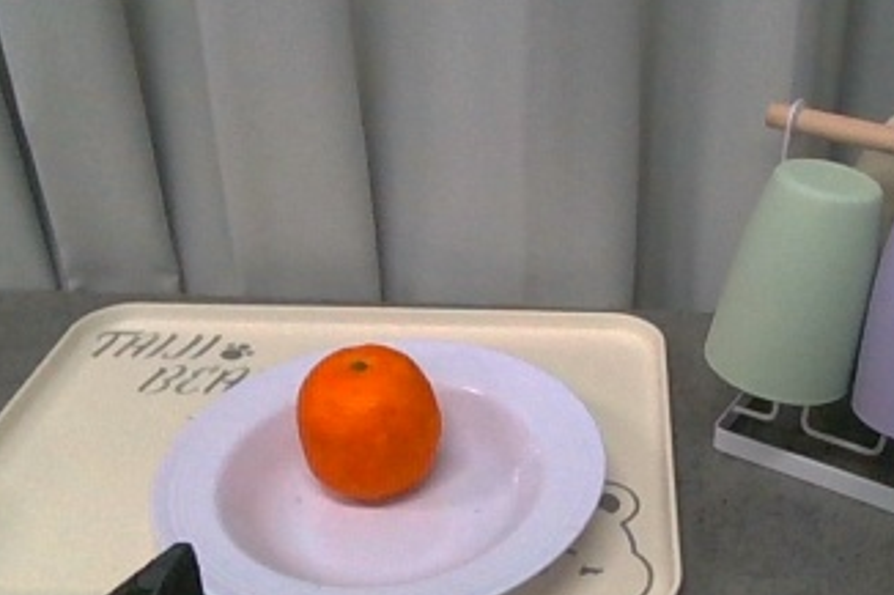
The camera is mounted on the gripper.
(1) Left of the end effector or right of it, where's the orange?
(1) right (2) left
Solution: 2
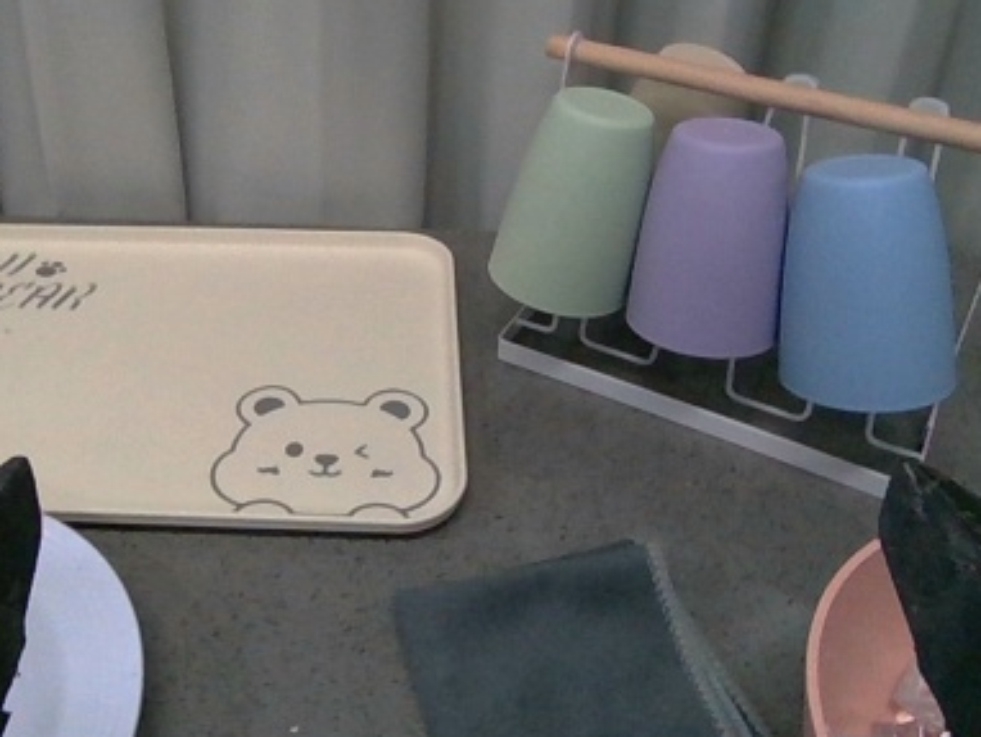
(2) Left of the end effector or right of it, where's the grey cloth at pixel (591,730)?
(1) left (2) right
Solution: 2
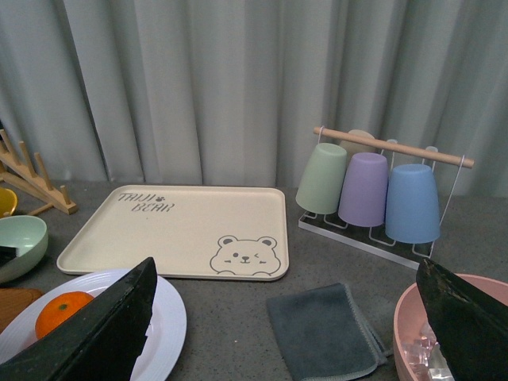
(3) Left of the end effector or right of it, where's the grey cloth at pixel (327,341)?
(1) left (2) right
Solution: 2
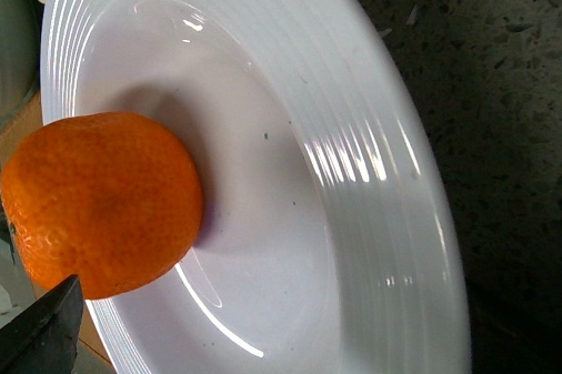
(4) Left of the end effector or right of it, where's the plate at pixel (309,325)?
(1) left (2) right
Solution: 2
